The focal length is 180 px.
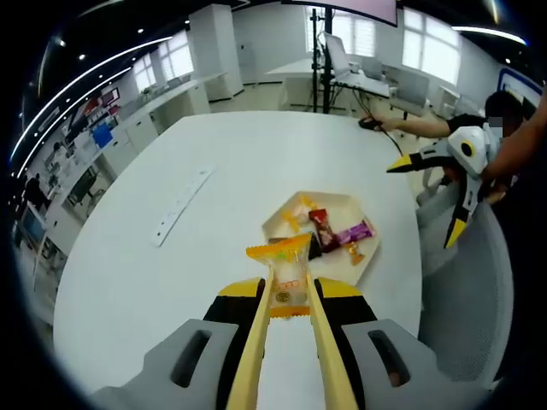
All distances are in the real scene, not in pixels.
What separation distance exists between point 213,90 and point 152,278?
14.429 ft

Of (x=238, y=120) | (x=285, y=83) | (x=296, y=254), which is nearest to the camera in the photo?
(x=296, y=254)

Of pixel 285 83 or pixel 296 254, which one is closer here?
pixel 296 254

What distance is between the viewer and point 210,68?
9.792 feet

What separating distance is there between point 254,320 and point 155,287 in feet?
1.23

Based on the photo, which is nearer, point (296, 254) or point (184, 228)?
point (296, 254)

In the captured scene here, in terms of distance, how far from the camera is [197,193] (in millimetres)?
459

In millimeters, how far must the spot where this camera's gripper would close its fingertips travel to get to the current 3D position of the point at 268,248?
24

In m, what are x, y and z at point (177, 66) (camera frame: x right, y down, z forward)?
(-2.987, -3.733, 3.165)

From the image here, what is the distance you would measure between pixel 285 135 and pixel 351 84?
0.40 meters

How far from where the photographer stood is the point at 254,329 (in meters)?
0.06

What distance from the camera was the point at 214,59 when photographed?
2.79 m

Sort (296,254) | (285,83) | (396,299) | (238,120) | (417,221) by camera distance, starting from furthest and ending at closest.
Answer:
1. (285,83)
2. (238,120)
3. (417,221)
4. (396,299)
5. (296,254)

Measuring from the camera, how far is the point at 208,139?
666 millimetres

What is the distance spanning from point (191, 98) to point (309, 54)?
2.88m

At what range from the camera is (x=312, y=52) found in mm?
3069

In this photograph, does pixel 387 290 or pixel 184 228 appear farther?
pixel 184 228

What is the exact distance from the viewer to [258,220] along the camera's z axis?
15.16 inches

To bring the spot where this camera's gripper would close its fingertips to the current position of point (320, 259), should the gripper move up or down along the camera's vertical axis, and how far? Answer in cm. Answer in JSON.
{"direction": "down", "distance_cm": 5.1}

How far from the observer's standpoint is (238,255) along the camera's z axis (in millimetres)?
334

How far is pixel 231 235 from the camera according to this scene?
36.5 centimetres

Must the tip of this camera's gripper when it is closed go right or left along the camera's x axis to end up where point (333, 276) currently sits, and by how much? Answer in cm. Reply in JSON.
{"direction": "right", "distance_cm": 8.4}

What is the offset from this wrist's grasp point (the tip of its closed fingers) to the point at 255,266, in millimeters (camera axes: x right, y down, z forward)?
(-54, 68, 193)

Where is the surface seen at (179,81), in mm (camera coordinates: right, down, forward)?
(-2580, -2907, 3020)

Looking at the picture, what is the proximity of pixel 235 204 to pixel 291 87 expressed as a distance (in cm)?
230.5

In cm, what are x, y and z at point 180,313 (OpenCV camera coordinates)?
(-20.2, 21.2, 25.2)

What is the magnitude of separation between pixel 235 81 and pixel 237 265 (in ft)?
14.82
